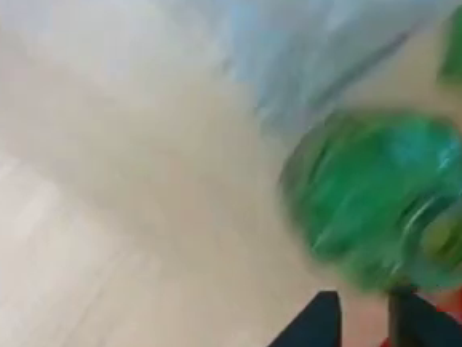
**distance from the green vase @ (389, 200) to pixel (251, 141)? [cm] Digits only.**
7.2

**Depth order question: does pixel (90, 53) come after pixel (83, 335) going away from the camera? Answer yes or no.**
No

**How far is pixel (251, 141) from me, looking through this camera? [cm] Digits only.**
20.1

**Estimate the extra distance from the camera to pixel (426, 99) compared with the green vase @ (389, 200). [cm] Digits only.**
5.9

